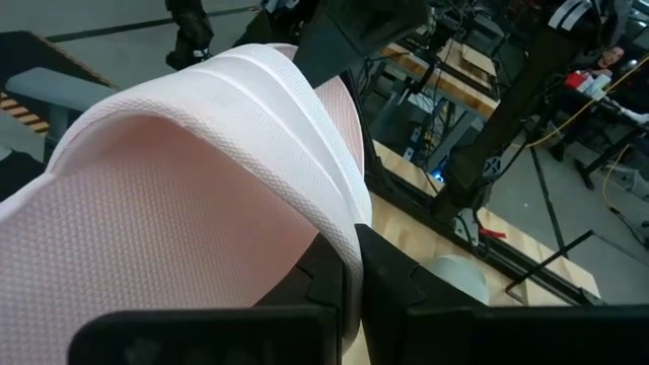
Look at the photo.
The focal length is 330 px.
* **pixel (69, 249) depth value:** 10.3 cm
* **depth of pixel (631, 162):** 381.4 cm
* **nearest pick (pixel (49, 336), pixel (599, 192)):** pixel (49, 336)
* **depth to pixel (130, 319):** 3.4 cm
* **lens-to-pixel (412, 297) distance:** 6.3 cm
* **depth to pixel (389, 115):** 269.9 cm
* **pixel (631, 162) distance from pixel (49, 336):** 522.6 cm
